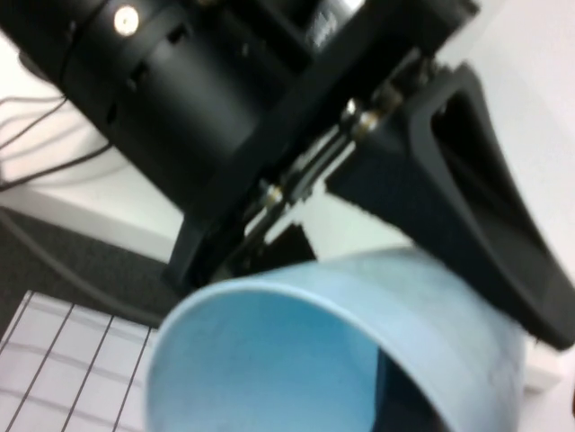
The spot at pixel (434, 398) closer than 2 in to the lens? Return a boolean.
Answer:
false
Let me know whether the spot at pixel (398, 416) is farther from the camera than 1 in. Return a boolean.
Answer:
true
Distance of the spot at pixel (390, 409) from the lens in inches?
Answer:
3 in
